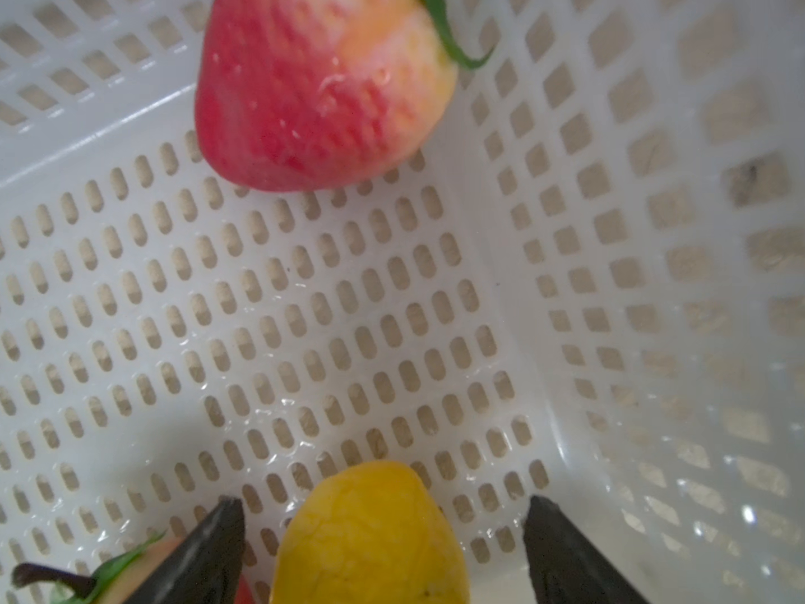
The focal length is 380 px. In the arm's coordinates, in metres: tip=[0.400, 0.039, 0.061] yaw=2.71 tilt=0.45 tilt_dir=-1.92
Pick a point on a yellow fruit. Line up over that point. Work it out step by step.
Yellow fruit: at (372, 559)
Going straight down, the gripper lands at: (380, 525)
Offset right in the picture ~ 0.000 m
Offset up in the picture ~ 0.001 m
Picture right, in the arm's axes = (cos(yaw), sin(yaw)) = (cos(2.71), sin(2.71)) = (-0.908, 0.418)
Picture up, in the arm's axes = (-sin(yaw), cos(yaw)) = (-0.418, -0.908)
Move = offset right * picture right + offset up * picture up = 0.000 * (-0.908, 0.418) + 0.001 * (-0.418, -0.908) = (0.000, -0.001) m
New position = tip + move = (0.400, 0.039) + (0.000, -0.001) = (0.400, 0.038) m
Distance to move = sqrt(0.000**2 + (-0.001)**2) = 0.001 m
Lined up to begin with (within 0.02 m)? 0.001 < 0.02, so yes
